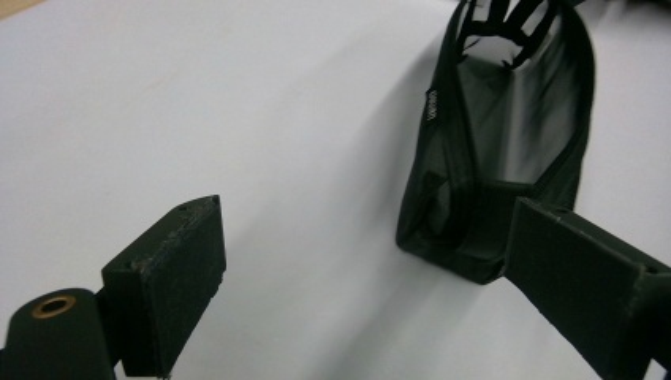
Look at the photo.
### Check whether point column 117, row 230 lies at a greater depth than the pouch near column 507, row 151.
No.

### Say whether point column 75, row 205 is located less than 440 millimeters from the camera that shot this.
Yes.

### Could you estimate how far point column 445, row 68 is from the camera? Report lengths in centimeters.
16.6

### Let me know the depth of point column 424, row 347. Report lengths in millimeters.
170

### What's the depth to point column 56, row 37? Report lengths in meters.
0.275

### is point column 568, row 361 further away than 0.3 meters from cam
No.

